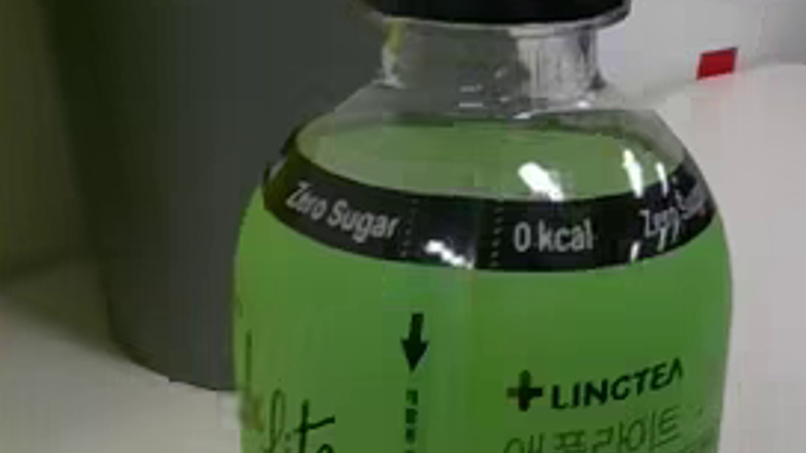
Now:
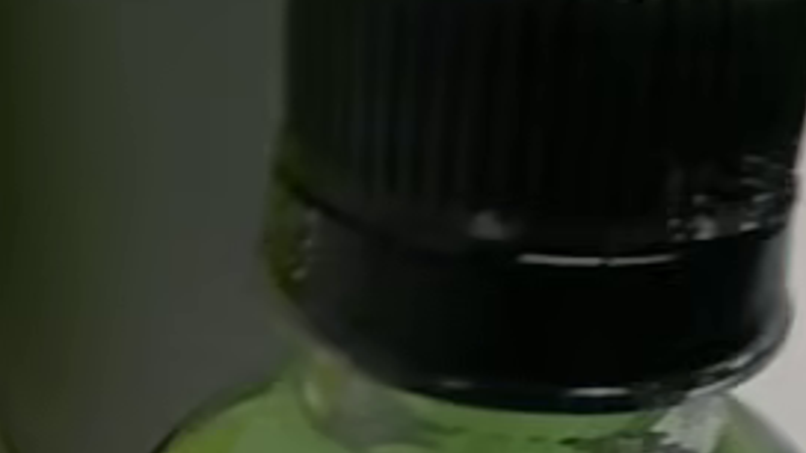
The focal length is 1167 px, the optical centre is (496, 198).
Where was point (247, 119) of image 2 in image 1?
[320, 42]
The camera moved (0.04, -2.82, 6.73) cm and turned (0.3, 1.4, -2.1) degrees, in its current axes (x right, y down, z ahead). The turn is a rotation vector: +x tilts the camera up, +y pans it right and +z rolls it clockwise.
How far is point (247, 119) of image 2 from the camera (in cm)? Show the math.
In image 1: (320, 42)
Lens distortion: small
With the camera's turn undone = (320, 42) rotated by (-0.3, -1.4, 2.1) degrees = (297, 41)
Disparity in y = 41 - 119 = -78 px
Pixels from centre = 41 - 198 = -157 px
Depth = (focal length * move down - pixels from centre * move ahead) / disparity = (1167 * (-2.82) - (-157) * 6.73) / (-78) = (-3290.94 - (-1056.61)) / (-78) = -2234.33 / (-78) = 28.6 cm
